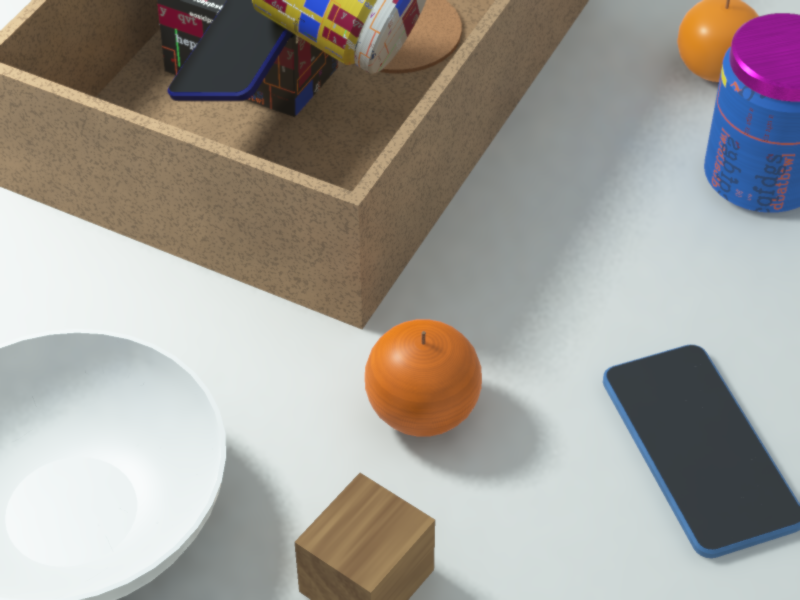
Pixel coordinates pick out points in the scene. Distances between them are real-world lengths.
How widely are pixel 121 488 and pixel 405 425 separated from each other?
181mm

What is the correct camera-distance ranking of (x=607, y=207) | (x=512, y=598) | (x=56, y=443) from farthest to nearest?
(x=607, y=207)
(x=56, y=443)
(x=512, y=598)

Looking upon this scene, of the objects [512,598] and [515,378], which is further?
[515,378]

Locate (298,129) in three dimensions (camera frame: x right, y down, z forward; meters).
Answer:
(-0.076, -0.128, 1.255)

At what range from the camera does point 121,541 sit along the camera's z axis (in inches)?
39.91

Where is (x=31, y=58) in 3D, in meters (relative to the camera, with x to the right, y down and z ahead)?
(-0.261, -0.171, 1.181)

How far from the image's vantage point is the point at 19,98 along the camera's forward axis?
1.130 m

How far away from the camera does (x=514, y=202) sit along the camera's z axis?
3.962ft

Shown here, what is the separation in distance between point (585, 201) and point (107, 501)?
411mm

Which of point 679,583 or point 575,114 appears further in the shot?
point 575,114

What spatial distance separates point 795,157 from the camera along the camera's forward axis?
1.152 m

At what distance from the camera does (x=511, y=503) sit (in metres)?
1.036

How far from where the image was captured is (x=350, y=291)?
110.5cm

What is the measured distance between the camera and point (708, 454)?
3.444 feet

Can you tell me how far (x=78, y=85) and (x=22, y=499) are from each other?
1.174 ft

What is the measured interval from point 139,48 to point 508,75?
300 millimetres

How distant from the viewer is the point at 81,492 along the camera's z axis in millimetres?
1037
